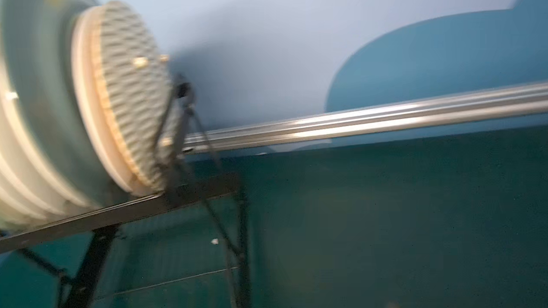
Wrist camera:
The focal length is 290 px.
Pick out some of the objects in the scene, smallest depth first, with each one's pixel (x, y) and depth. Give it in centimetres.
1. white plate: [102, 139], 22.8 cm
2. white textured plate: [132, 79], 24.9 cm

